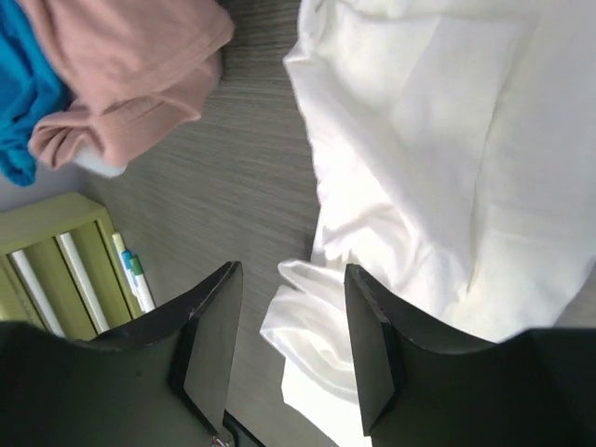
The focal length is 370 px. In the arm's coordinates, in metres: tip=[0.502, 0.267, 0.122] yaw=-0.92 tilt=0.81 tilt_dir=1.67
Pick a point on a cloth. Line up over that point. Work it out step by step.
Cloth: pixel (33, 92)
Where the gripper would land: (386, 209)
Offset right in the picture ≈ -0.245 m
Offset up in the picture ≈ 0.046 m
Picture right, in the arm's axes = (cos(yaw), sin(yaw)) = (cos(-0.92), sin(-0.92)) = (0.606, -0.796)
Picture up, in the arm's axes = (-sin(yaw), cos(yaw)) = (0.796, 0.606)
Move = offset right × picture right + offset up × picture up = -0.245 × (0.606, -0.796) + 0.046 × (0.796, 0.606) = (-0.112, 0.223) m
New position = tip + move = (0.502, 0.267) + (-0.112, 0.223) = (0.390, 0.490) m
Length of the move = √((-0.112)² + 0.223²) = 0.250 m
Lined up to begin with (within 0.02 m)? 0.250 ≥ 0.02, so no
